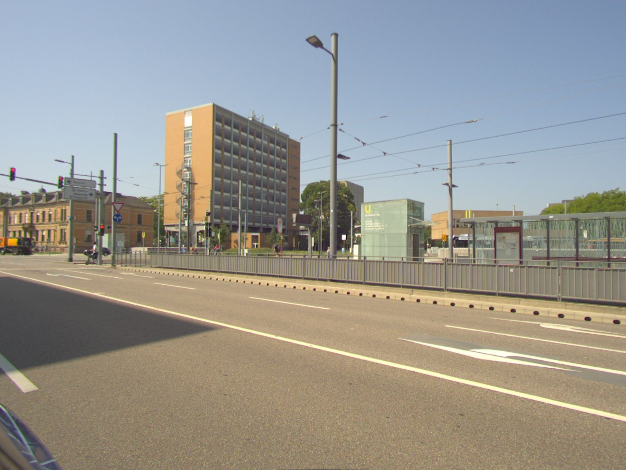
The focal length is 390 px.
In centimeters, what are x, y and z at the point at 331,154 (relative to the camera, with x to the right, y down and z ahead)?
(68, -283, 1420)

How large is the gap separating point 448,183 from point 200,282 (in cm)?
1423

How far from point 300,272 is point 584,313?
922cm

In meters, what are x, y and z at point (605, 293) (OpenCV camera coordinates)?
(6.48, 1.26, 8.41)

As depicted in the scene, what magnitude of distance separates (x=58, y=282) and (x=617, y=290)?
17967 millimetres

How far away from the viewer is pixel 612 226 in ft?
55.3

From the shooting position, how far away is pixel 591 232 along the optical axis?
17.4 metres

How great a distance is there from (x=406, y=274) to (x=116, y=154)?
24084 mm

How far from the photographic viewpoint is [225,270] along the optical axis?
60.0 feet

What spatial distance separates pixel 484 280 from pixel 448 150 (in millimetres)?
13451

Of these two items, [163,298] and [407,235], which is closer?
[163,298]

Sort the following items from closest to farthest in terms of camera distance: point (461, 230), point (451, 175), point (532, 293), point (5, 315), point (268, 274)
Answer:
point (5, 315)
point (532, 293)
point (268, 274)
point (451, 175)
point (461, 230)

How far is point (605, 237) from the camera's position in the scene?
17130 mm

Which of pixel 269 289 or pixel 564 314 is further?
pixel 269 289

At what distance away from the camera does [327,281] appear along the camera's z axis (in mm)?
14323

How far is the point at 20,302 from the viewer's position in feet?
32.6

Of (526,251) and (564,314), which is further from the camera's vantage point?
(526,251)

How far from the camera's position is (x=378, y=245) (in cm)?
2540

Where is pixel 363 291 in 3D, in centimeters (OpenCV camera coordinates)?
(166, 179, 1270)

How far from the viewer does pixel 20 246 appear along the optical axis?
2725 inches

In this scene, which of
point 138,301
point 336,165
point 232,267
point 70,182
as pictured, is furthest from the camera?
point 70,182

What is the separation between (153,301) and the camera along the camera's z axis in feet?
33.4

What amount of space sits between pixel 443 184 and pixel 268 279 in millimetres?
11379
